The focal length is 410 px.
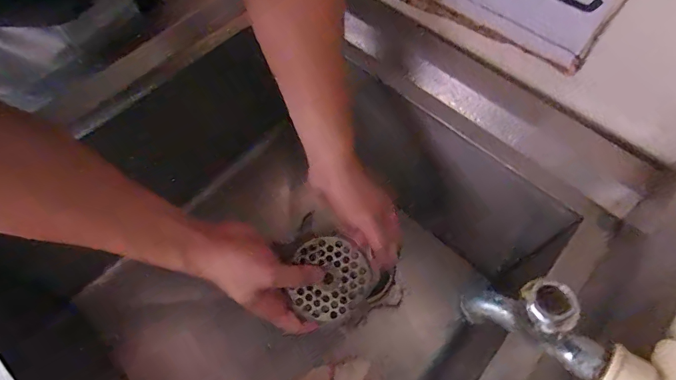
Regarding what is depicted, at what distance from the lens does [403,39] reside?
47.7cm

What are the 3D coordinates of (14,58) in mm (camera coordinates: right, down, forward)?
(-363, -148, 457)

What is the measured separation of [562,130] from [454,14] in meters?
0.177

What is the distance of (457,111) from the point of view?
0.467m

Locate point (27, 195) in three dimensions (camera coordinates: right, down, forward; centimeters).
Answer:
(-26.0, 0.5, 34.0)

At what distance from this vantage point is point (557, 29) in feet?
1.319

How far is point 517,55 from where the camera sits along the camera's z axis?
45.2cm

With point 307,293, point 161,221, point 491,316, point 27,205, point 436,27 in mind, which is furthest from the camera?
point 436,27

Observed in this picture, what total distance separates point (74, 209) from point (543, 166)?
1.515ft

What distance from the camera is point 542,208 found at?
43.3 cm

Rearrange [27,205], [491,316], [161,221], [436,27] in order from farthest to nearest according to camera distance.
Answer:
[436,27] → [161,221] → [27,205] → [491,316]

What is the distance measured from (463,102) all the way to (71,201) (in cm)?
40.8

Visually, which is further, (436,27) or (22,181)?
(436,27)

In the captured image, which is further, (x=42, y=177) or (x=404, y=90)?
(x=404, y=90)

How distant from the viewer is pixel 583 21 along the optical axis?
1.256 feet

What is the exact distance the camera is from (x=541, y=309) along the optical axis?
0.654ft

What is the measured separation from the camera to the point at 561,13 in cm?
39.1

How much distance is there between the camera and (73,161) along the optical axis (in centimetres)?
37.0

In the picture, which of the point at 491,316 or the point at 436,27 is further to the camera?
the point at 436,27

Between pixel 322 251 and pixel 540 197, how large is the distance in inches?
9.44

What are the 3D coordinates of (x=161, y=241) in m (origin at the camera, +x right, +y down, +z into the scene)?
(-0.168, 0.048, 0.387)

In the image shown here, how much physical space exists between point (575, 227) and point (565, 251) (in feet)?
0.090

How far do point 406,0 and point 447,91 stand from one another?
0.409ft
